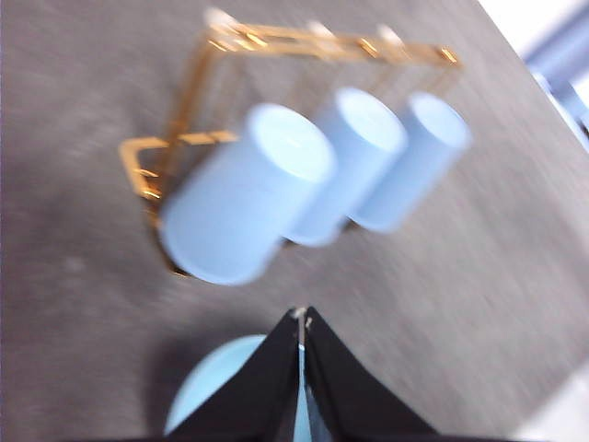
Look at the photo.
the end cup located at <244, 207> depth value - 25 centimetres.
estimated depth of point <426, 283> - 45 centimetres.
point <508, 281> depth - 52 centimetres.
